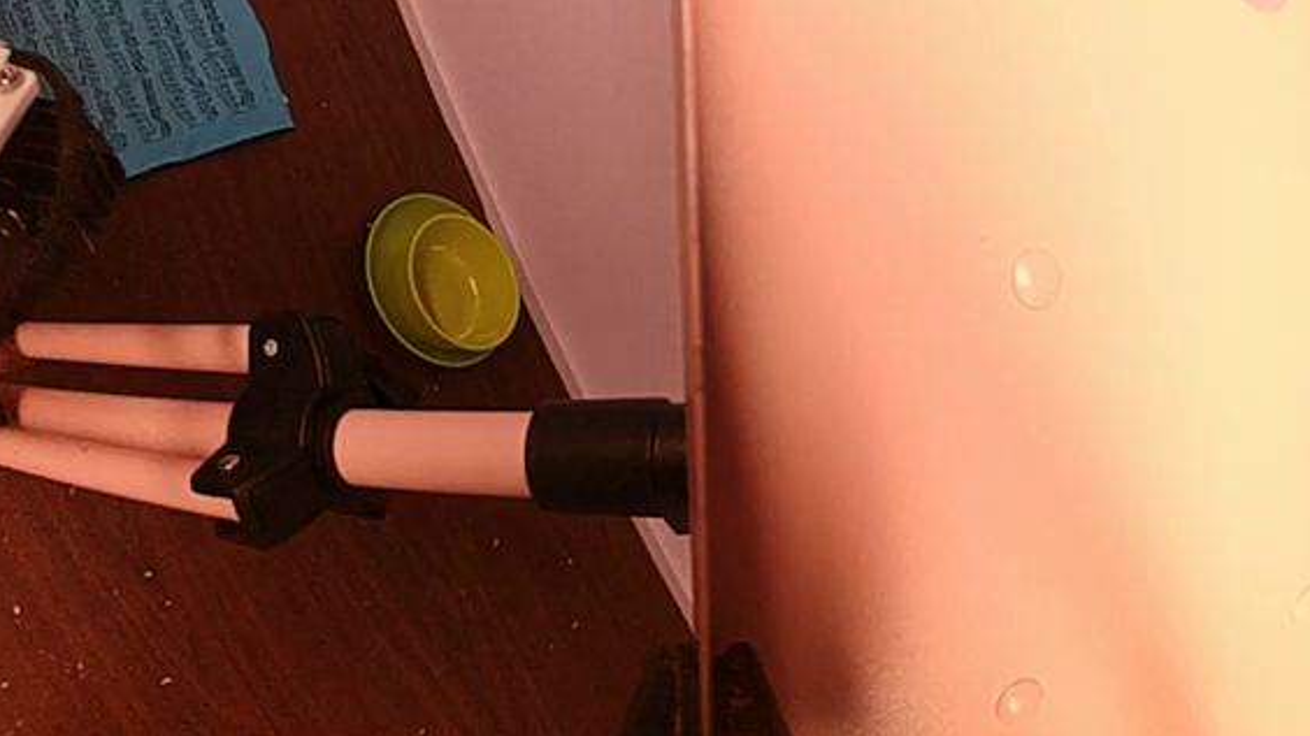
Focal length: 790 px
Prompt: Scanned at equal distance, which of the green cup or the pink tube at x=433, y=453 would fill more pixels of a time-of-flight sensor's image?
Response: the green cup

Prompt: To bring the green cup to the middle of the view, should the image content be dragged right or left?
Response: right

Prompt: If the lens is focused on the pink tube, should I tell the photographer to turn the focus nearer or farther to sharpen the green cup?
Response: farther

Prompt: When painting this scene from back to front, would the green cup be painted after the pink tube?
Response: no

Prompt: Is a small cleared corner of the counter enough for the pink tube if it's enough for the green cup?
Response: yes

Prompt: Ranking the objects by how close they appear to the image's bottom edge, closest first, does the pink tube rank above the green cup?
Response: yes

